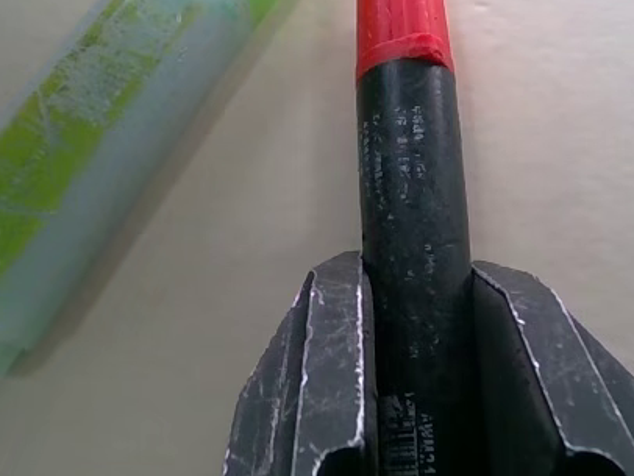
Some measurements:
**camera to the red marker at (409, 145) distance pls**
9.5 centimeters

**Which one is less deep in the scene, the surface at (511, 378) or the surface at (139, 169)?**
the surface at (511, 378)

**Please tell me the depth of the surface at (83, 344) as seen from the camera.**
10.5 centimeters

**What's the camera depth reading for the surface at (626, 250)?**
10.2 centimeters

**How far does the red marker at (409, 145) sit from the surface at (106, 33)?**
5.8 centimeters

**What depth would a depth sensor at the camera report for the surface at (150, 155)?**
10.9 centimeters

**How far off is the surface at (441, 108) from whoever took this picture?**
9.8 centimeters

